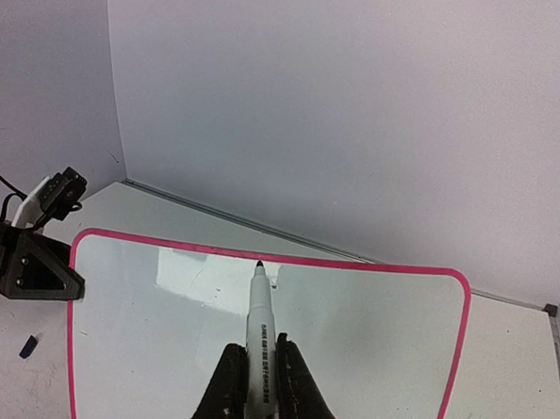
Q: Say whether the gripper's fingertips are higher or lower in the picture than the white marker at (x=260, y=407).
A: Higher
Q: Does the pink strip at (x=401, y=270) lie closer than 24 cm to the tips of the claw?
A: Yep
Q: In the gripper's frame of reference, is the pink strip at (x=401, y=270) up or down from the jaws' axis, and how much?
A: Down by 6 cm
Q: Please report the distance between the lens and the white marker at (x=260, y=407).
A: 7 cm
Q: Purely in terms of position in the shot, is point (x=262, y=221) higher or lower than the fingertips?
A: Higher
